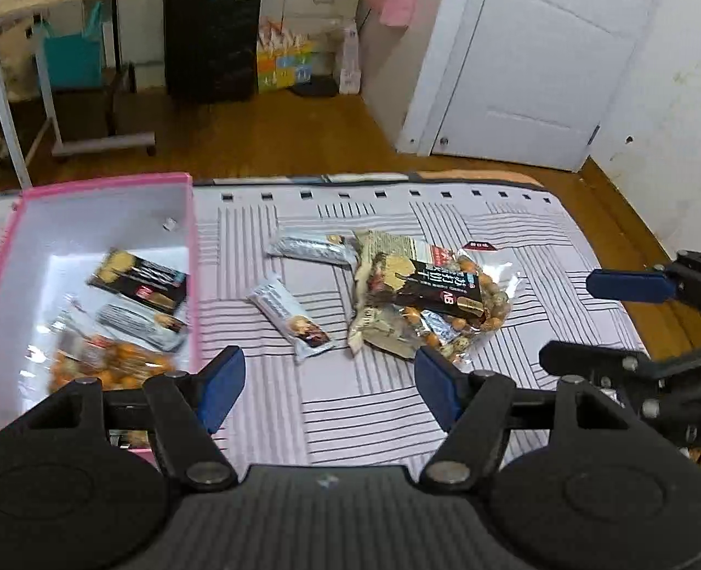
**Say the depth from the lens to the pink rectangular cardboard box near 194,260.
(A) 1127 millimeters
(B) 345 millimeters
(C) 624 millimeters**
(B)

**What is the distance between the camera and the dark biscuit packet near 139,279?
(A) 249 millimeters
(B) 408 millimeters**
(B)

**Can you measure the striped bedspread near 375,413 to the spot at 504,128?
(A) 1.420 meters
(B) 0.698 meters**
(A)

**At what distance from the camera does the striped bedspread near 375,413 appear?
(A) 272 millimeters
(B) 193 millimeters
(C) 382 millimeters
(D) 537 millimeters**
(C)

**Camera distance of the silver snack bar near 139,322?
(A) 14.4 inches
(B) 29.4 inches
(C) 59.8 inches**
(A)

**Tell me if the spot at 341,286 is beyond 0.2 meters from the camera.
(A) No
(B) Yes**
(B)

